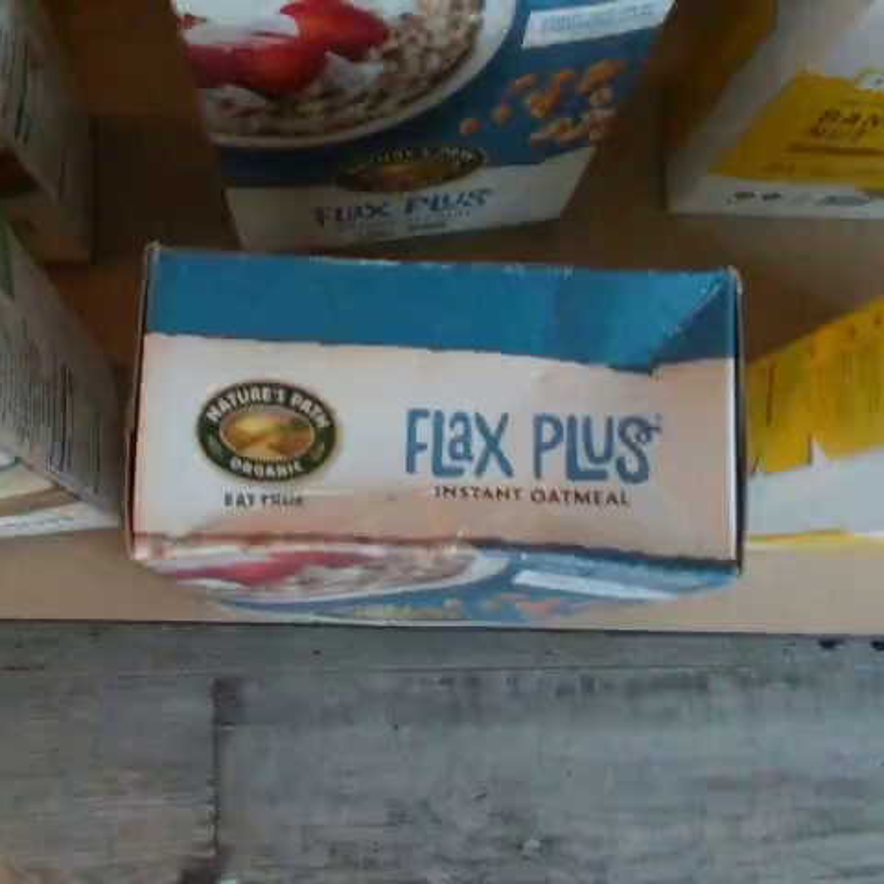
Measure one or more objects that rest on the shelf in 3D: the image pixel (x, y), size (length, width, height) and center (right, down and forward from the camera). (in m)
blue oatmeal box: [317, 437], [0.123, 0.075, 0.204], [-0.012, 0.014, 0.329] m

